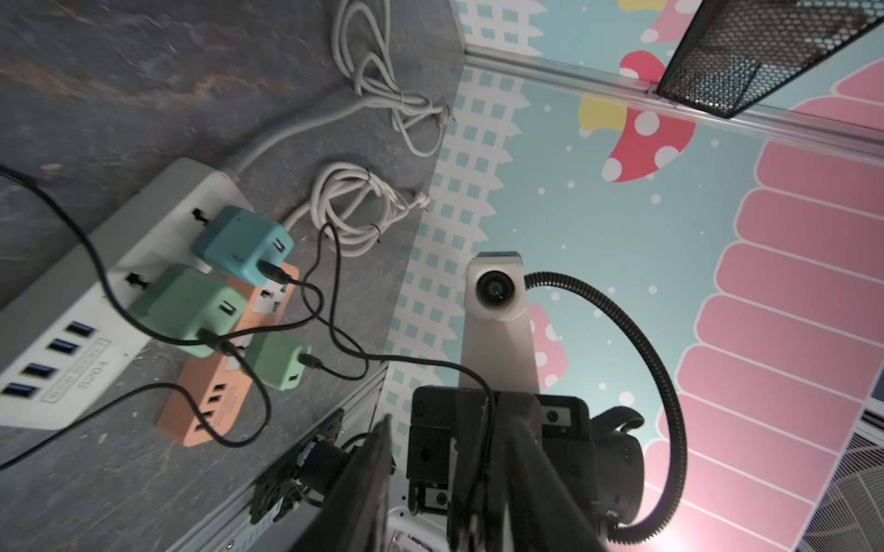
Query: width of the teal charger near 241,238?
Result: 2.0 in
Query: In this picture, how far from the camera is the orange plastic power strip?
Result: 10.7 in
